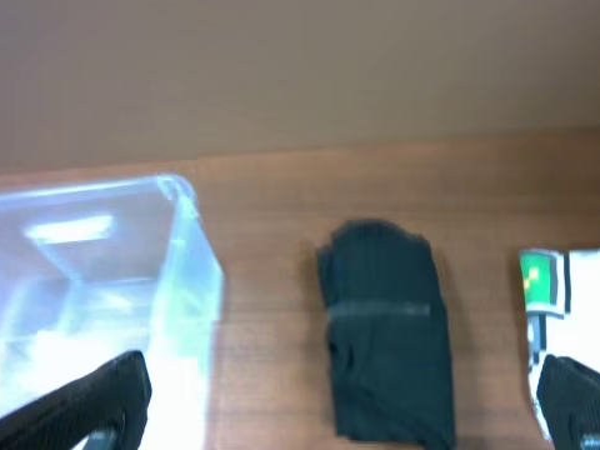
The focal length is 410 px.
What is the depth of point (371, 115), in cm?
50.6
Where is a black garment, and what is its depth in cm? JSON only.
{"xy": [378, 275], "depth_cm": 39.1}
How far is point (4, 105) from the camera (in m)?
0.469
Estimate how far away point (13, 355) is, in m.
0.427
